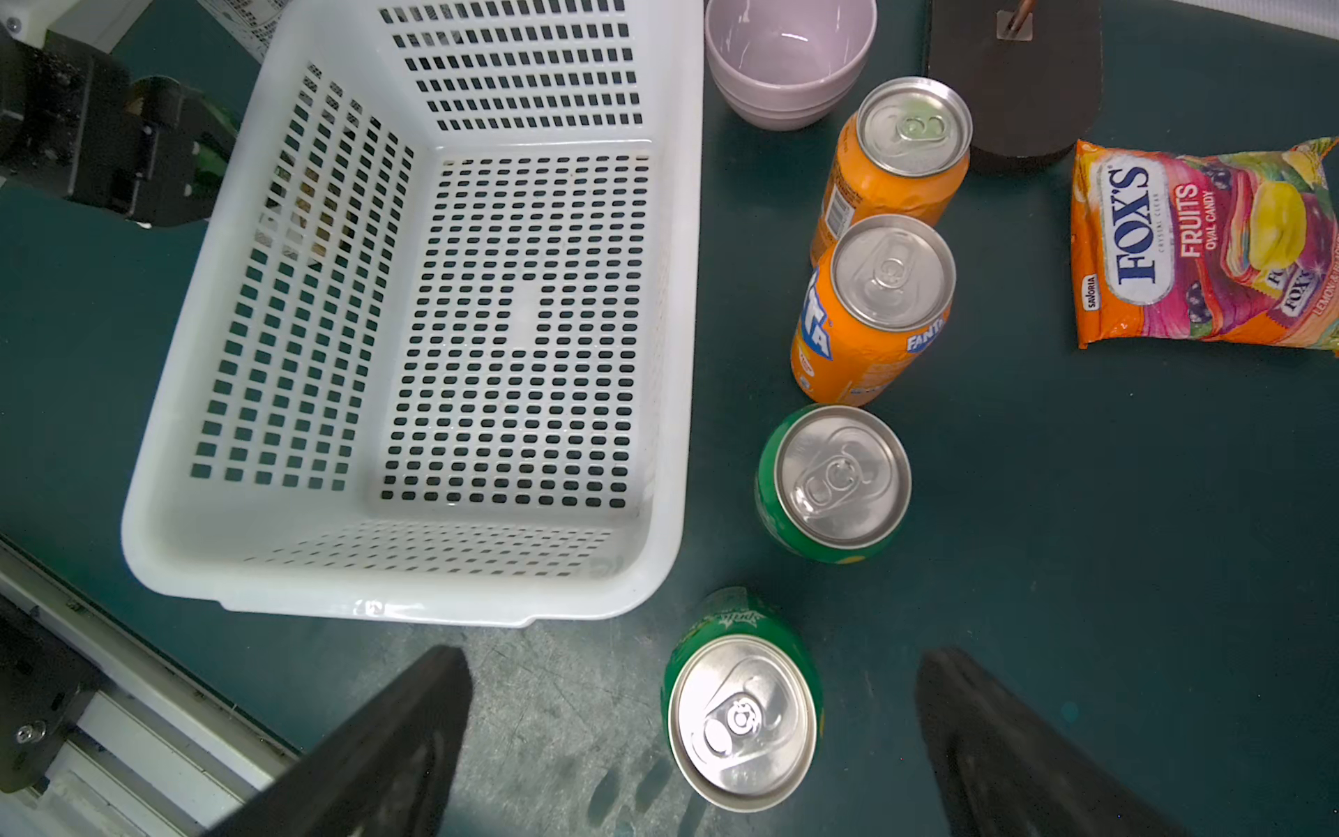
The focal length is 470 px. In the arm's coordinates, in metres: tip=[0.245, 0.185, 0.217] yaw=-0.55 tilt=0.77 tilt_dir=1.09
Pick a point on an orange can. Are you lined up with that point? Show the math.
Orange can: pixel (899, 167)
Where the gripper would land, going straight down: (700, 623)
Error right in the image ≈ 0.102 m
Error up in the image ≈ 0.200 m
Image right, in the arm's axes = (cos(yaw), sin(yaw)) = (cos(-0.55), sin(-0.55)) = (0.853, -0.523)
Image up, in the arm's axes = (-sin(yaw), cos(yaw)) = (0.523, 0.853)
Move = error right * image right + error up * image up = 0.102 * (0.853, -0.523) + 0.200 * (0.523, 0.853) = (0.192, 0.117) m
Goal = tip + move = (0.245, 0.185) + (0.192, 0.117) = (0.437, 0.302) m
Length of the move = sqrt(0.192^2 + 0.117^2) = 0.225 m
Lined up (within 0.02 m)? 0.225 >= 0.02, so no
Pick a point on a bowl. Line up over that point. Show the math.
Bowl: pixel (788, 50)
Where the gripper would land, going straight down: (700, 623)
Error right in the image ≈ 0.070 m
Error up in the image ≈ 0.384 m
Image right, in the arm's axes = (cos(yaw), sin(yaw)) = (cos(-0.55), sin(-0.55)) = (0.853, -0.523)
Image up, in the arm's axes = (-sin(yaw), cos(yaw)) = (0.523, 0.853)
Move = error right * image right + error up * image up = 0.070 * (0.853, -0.523) + 0.384 * (0.523, 0.853) = (0.261, 0.291) m
Goal = tip + move = (0.245, 0.185) + (0.261, 0.291) = (0.506, 0.476) m
Length of the move = sqrt(0.261^2 + 0.291^2) = 0.391 m
Lined up before moving (within 0.02 m)? 0.391 >= 0.02, so no
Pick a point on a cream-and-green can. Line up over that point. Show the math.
Cream-and-green can: pixel (741, 695)
Where the gripper would land, going straight down: (700, 623)
Error right in the image ≈ 0.015 m
Error up in the image ≈ -0.022 m
Image right, in the arm's axes = (cos(yaw), sin(yaw)) = (cos(-0.55), sin(-0.55)) = (0.853, -0.523)
Image up, in the arm's axes = (-sin(yaw), cos(yaw)) = (0.523, 0.853)
Move = error right * image right + error up * image up = 0.015 * (0.853, -0.523) + (-0.022) * (0.523, 0.853) = (0.001, -0.027) m
Goal = tip + move = (0.245, 0.185) + (0.001, -0.027) = (0.246, 0.158) m
Length of the move = sqrt(0.001^2 + (-0.027)^2) = 0.027 m
Lined up before moving (within 0.02 m)? 0.027 >= 0.02, so no
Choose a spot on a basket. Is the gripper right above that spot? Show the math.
Basket: pixel (415, 446)
Where the gripper would land, going straight down: (700, 623)
Error right in the image ≈ -0.205 m
Error up in the image ≈ 0.097 m
Image right, in the arm's axes = (cos(yaw), sin(yaw)) = (cos(-0.55), sin(-0.55)) = (0.853, -0.523)
Image up, in the arm's axes = (-sin(yaw), cos(yaw)) = (0.523, 0.853)
Move = error right * image right + error up * image up = -0.205 * (0.853, -0.523) + 0.097 * (0.523, 0.853) = (-0.124, 0.190) m
Goal = tip + move = (0.245, 0.185) + (-0.124, 0.190) = (0.121, 0.375) m
Length of the move = sqrt((-0.124)^2 + 0.190^2) = 0.227 m
Lined up (within 0.02 m)? 0.227 >= 0.02, so no
